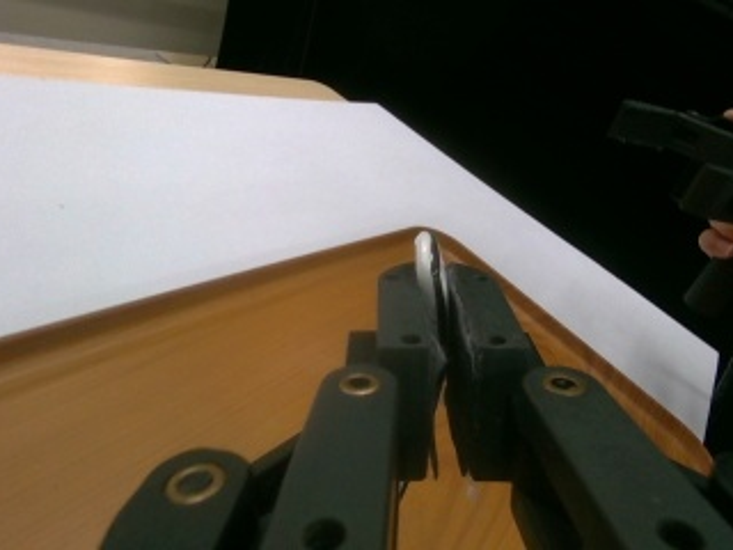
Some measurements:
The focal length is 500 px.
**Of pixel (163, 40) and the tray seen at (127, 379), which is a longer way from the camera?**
pixel (163, 40)

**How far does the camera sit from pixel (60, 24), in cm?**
128.6 cm

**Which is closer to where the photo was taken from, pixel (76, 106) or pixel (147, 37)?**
pixel (76, 106)

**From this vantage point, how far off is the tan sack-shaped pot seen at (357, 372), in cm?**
No tan sack-shaped pot in view, so I can't say.

